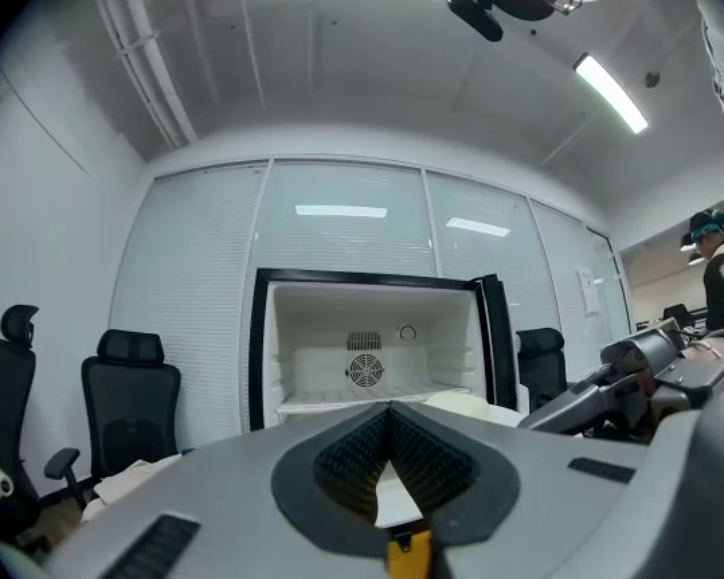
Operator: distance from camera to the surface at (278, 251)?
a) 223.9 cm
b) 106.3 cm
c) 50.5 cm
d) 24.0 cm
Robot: b
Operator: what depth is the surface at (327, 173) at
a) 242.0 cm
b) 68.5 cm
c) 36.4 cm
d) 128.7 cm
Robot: d
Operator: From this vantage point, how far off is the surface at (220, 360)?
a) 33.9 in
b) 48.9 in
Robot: a
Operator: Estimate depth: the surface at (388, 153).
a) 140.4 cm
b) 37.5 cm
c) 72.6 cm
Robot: a
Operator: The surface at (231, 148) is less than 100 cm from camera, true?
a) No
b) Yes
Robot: a
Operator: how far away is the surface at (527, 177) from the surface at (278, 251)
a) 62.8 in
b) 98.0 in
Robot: b
